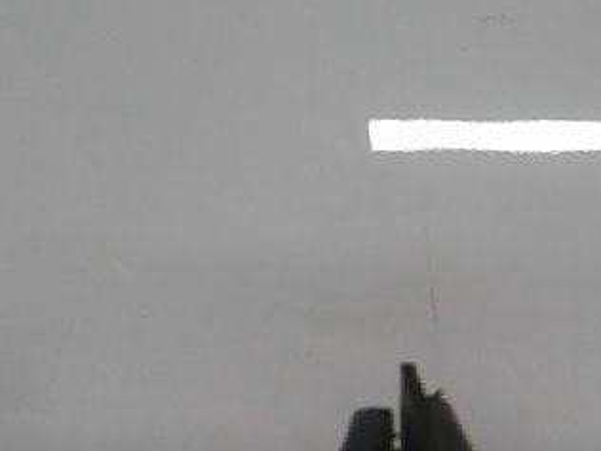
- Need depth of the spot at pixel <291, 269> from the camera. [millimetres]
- 321 mm
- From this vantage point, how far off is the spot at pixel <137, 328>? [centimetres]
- 33.1 cm
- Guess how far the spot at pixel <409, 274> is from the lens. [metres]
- 0.314 m
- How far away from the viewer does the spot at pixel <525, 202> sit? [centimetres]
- 30.7 cm
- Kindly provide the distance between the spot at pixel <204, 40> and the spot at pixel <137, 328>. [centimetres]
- 10.1 cm
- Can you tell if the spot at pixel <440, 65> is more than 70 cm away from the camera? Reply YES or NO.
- NO
